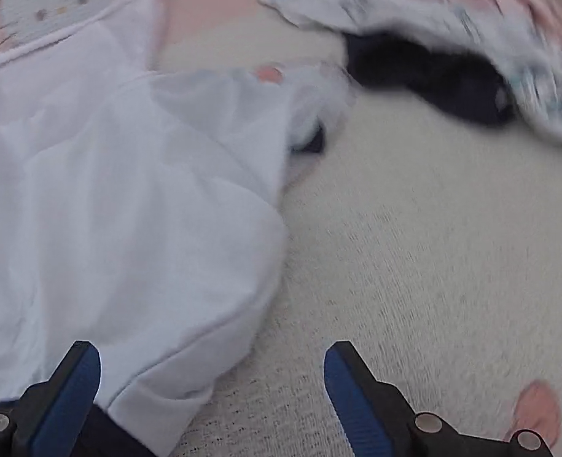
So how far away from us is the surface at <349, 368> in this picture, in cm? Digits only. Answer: 9.5
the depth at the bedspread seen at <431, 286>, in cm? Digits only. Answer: 17.4
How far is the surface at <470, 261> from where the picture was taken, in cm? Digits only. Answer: 17.7
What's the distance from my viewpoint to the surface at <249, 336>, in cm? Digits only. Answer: 16.0
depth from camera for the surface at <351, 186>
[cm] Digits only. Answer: 21.3
